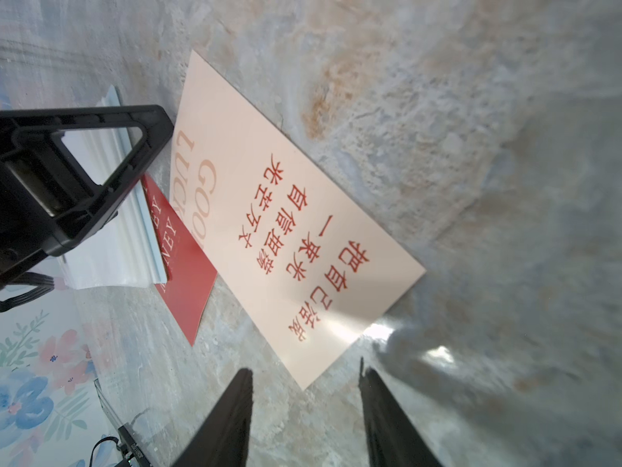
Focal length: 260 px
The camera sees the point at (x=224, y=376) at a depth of 19 cm.
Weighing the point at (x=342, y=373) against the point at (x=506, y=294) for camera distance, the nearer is the point at (x=506, y=294).
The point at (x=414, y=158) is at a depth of 8 cm.
